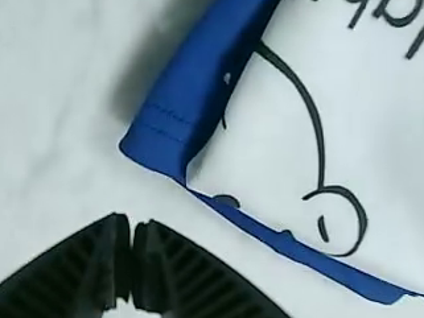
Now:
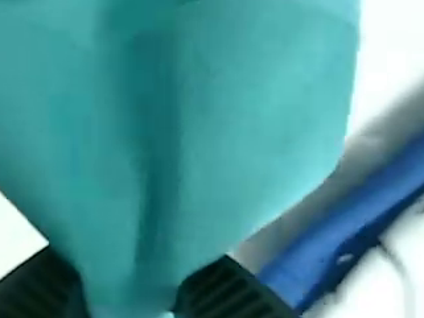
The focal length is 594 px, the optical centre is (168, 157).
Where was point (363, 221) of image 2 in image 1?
[239, 24]
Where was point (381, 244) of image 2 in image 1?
[264, 48]
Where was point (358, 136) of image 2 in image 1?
out of view
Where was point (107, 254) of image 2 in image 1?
out of view
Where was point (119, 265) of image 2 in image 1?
out of view
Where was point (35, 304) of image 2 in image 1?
on the gripper
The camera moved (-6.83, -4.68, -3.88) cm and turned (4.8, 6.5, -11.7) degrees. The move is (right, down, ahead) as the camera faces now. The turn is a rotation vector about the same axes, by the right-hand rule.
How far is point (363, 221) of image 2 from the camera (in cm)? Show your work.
Match in image 1: (239, 24)
Lens distortion: small
With the camera's turn undone = (239, 24) rotated by (-4.8, -6.5, 11.7) degrees = (191, 86)
Parallax in x = 191 - 363 = -172 px
Pixels from centre = 191 - 168 = 23 px
Depth = (focal length × move right - pixels from centre × move ahead) / parallax = (594 × (-6.83) - 23 × (-3.88)) / (-172) = (-4057.02 - (-89.24)) / (-172) = -3967.78 / (-172) = 23.1 cm
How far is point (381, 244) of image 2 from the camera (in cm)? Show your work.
Match in image 1: (264, 48)
Lens distortion: small
With the camera's turn undone = (264, 48) rotated by (-4.8, -6.5, 11.7) degrees = (210, 114)
Parallax in x = 210 - 381 = -171 px
Pixels from centre = 210 - 168 = 42 px
Depth = (focal length × move right - pixels from centre × move ahead) / parallax = (594 × (-6.83) - 42 × (-3.88)) / (-171) = (-4057.02 - (-162.96)) / (-171) = -3894.06 / (-171) = 22.8 cm
